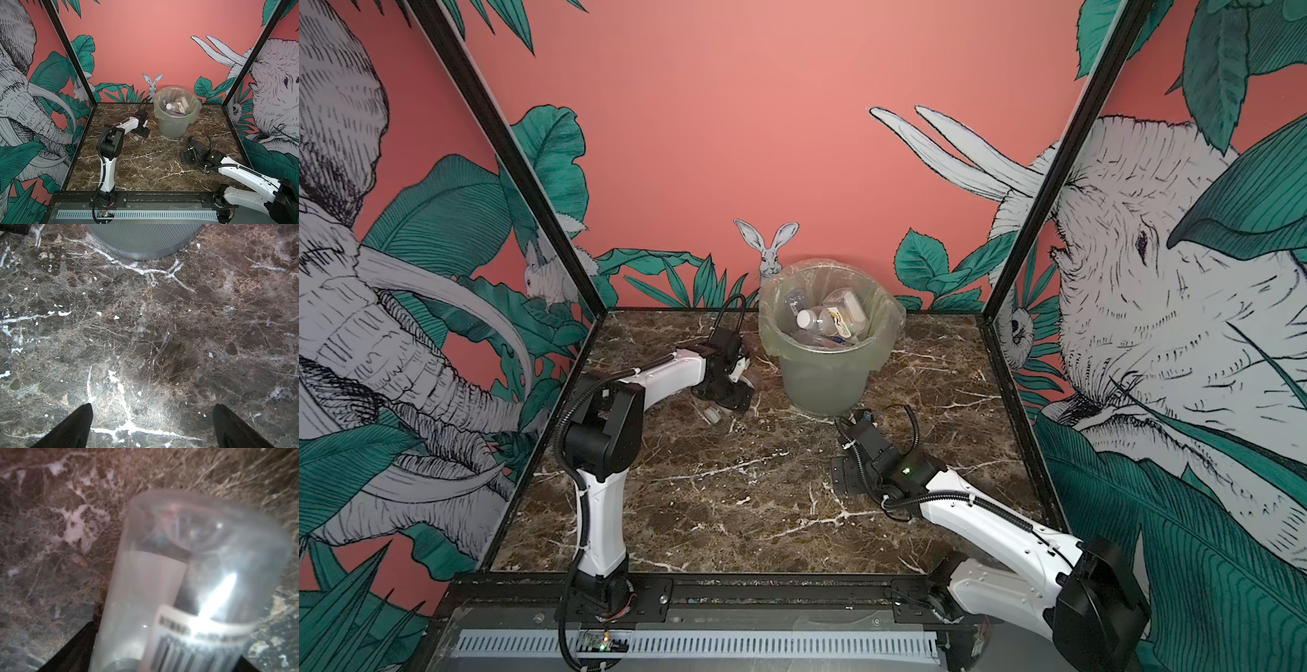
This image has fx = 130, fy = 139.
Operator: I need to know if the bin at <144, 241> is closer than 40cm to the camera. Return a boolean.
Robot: True
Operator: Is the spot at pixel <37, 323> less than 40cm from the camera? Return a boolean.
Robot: True
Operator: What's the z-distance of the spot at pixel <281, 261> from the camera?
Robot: Close to 18.4cm.
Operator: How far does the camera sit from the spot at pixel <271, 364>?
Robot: Roughly 17.1cm.
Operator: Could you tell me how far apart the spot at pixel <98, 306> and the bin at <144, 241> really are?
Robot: Roughly 11.0cm in a straight line.
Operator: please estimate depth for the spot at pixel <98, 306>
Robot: 20.1cm or so.
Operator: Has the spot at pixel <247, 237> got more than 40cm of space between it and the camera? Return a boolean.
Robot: False
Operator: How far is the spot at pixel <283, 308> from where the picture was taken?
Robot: The camera is 17.7cm from the spot at pixel <283, 308>.
